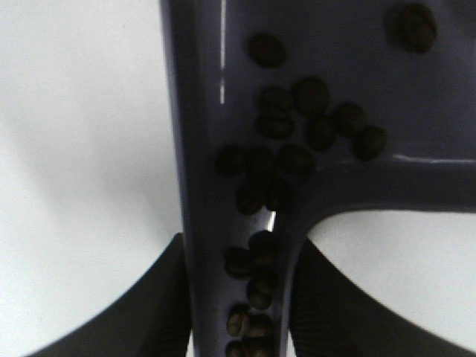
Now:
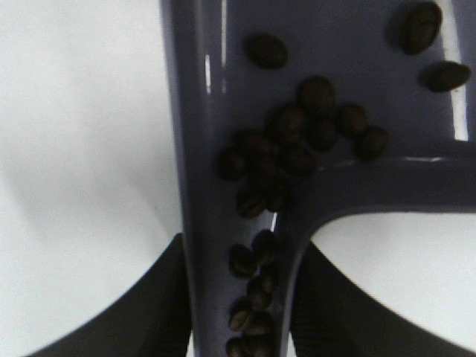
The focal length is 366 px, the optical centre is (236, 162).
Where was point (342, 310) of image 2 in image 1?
on the gripper
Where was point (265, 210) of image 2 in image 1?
moved
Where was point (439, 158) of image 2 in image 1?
moved
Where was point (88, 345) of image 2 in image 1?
on the gripper
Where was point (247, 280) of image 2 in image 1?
moved
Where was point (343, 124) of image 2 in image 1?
moved
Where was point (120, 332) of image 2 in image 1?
on the gripper
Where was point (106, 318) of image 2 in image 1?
on the gripper
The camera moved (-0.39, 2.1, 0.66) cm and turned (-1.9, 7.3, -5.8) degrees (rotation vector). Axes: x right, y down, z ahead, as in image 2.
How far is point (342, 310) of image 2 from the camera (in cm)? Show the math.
In image 1: it moves with the camera, so can't triangulate
Depth by eye ≈ 7.4 cm
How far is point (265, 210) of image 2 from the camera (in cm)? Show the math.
In image 1: it moved, so can't triangulate
Depth by eye ≈ 12.4 cm
